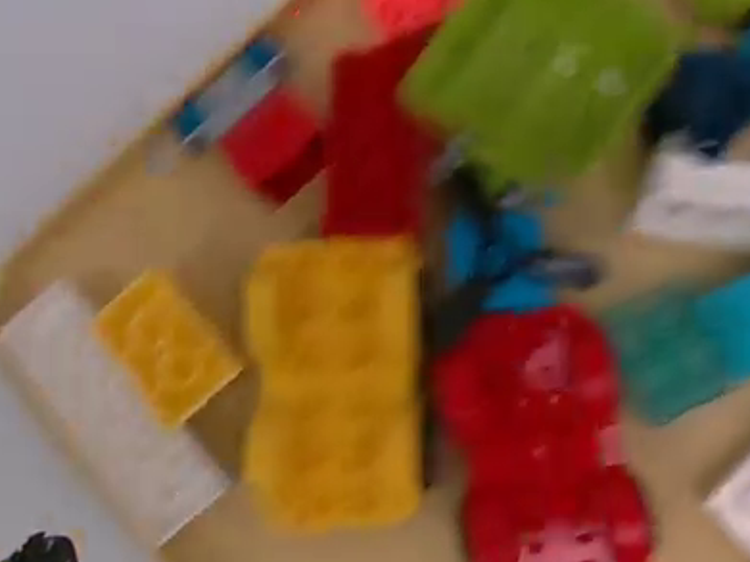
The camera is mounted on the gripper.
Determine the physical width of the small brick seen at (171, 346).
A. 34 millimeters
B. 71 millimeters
A. 34 millimeters
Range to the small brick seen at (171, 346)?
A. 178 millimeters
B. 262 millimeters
B. 262 millimeters
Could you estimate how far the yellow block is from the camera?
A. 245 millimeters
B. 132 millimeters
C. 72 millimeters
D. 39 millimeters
A. 245 millimeters
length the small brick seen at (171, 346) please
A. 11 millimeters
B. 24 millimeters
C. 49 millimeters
C. 49 millimeters
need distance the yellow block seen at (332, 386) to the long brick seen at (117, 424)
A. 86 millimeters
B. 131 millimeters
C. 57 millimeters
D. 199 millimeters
A. 86 millimeters
